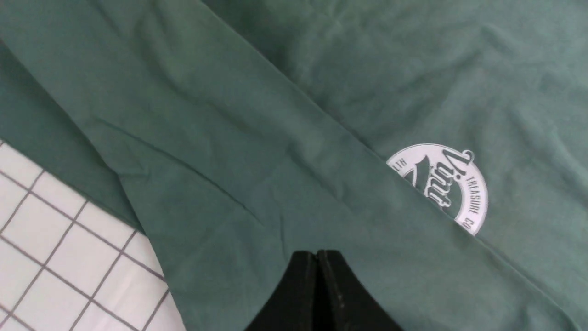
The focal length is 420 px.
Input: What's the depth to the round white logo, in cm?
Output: Approx. 31.5cm
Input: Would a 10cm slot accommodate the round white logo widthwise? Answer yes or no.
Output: Yes
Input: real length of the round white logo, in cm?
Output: Approx. 6.9cm
